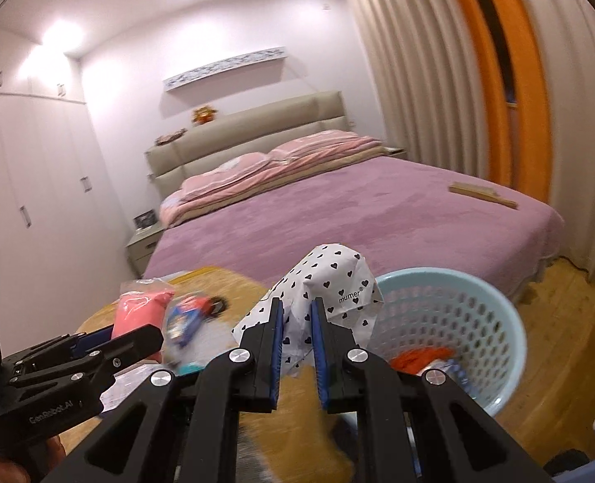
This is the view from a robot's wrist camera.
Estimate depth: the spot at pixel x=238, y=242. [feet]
3.5
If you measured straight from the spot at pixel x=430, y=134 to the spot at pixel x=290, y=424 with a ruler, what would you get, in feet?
7.5
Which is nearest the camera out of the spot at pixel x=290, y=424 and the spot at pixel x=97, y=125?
spot at pixel x=290, y=424
